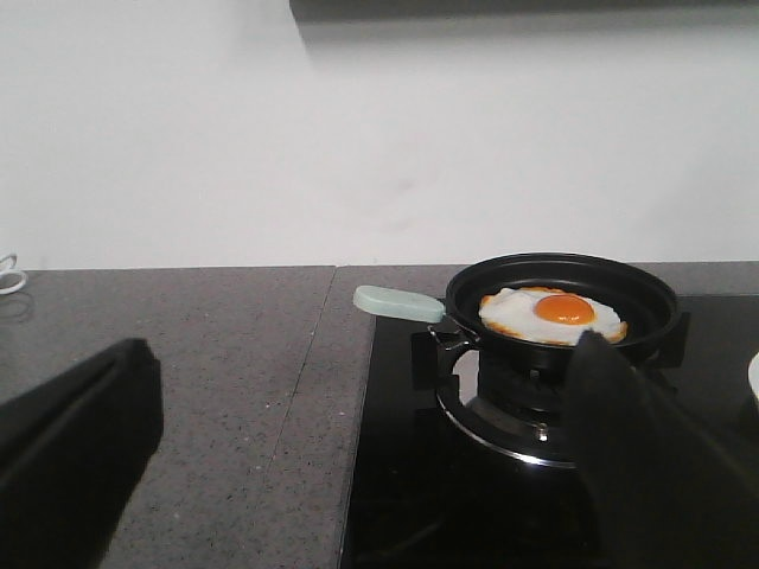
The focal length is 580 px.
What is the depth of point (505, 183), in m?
0.687
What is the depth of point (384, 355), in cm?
53.6
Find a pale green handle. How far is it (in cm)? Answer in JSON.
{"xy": [377, 301], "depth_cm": 38.5}
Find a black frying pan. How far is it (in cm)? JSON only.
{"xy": [642, 296], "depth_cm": 46.5}
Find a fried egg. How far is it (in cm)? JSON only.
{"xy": [541, 314], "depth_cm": 44.2}
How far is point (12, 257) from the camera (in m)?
0.743
